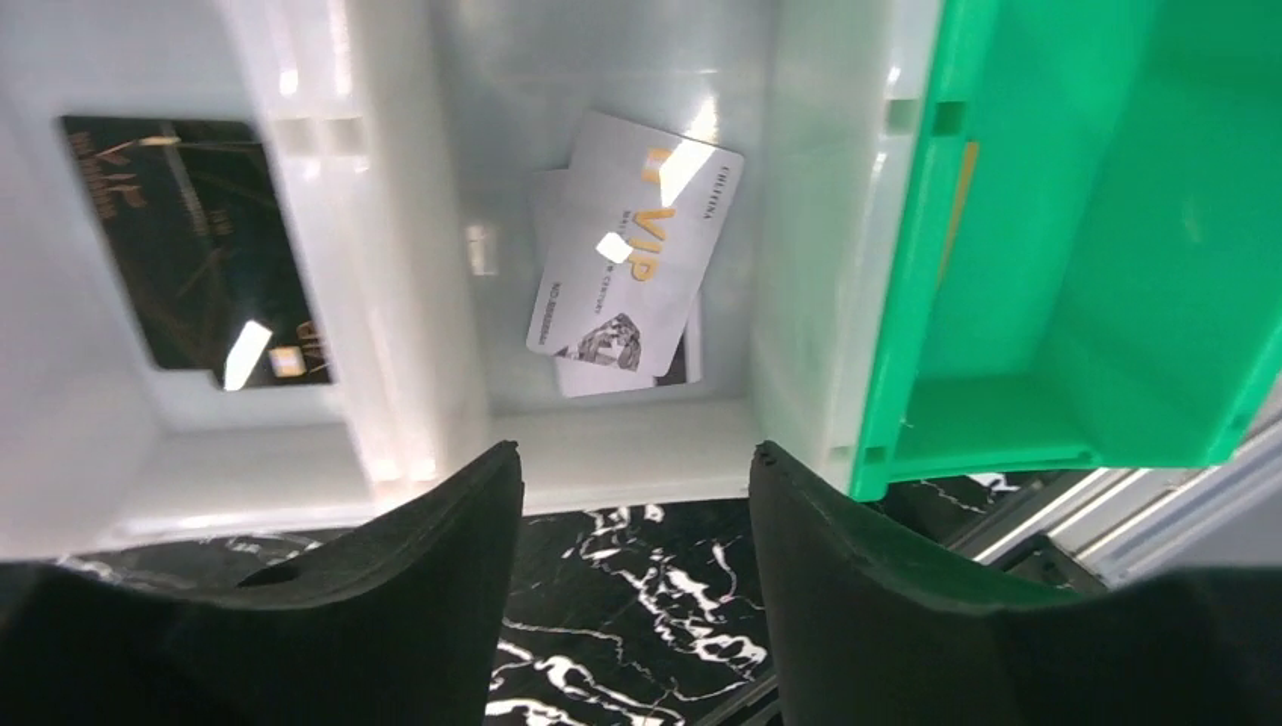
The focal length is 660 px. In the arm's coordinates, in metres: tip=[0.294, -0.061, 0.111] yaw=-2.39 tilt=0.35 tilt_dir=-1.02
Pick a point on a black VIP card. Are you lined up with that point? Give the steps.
Black VIP card: pixel (176, 174)
Where the gripper would land: (613, 290)
Error right in the image ≈ -0.130 m
Error up in the image ≈ 0.044 m
Image right, in the arm's axes = (cos(yaw), sin(yaw)) = (cos(-2.39), sin(-2.39)) = (-0.731, -0.683)
Image up, in the arm's axes = (-sin(yaw), cos(yaw)) = (0.683, -0.731)
Move = error right × image right + error up × image up = -0.130 × (-0.731, -0.683) + 0.044 × (0.683, -0.731) = (0.125, 0.057) m
Goal = tip + move = (0.294, -0.061) + (0.125, 0.057) = (0.419, -0.004) m
Distance to move = √(0.125² + 0.057²) = 0.137 m
Lined up (within 0.02 m)? 0.137 ≥ 0.02, so no
